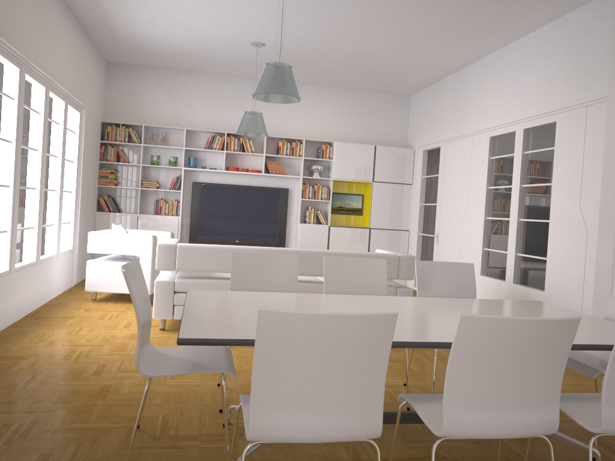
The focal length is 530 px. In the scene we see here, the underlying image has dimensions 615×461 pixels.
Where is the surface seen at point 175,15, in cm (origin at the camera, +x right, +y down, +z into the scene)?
(-160, -246, 642)

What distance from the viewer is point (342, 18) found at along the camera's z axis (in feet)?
20.3

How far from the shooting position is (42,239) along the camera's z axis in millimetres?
6024

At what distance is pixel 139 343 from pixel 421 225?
24.1 ft

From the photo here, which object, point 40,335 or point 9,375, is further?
point 40,335

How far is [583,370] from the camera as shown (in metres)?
2.96

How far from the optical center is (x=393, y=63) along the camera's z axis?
25.9 ft

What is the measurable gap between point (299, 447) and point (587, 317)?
185 centimetres

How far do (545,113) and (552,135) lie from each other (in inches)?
10.1

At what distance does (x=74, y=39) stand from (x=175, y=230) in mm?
3315

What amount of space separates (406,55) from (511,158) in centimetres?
209

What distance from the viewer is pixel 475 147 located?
7392mm

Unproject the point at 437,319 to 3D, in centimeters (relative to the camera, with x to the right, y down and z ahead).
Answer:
(68, 52, 280)

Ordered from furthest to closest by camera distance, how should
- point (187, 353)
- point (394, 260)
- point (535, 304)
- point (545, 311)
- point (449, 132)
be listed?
point (449, 132) > point (394, 260) > point (535, 304) > point (545, 311) > point (187, 353)

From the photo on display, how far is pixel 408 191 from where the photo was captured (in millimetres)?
9550

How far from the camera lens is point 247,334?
7.25 ft

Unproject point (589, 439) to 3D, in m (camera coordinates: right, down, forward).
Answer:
(1.67, 1.30, 3.16)

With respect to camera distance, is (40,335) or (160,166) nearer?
(40,335)

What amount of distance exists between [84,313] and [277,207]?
4.25 metres

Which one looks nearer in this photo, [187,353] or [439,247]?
[187,353]

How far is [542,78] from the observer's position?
5.99 metres

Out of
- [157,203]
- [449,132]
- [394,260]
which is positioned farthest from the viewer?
[157,203]

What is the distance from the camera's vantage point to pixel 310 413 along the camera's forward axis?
1801mm
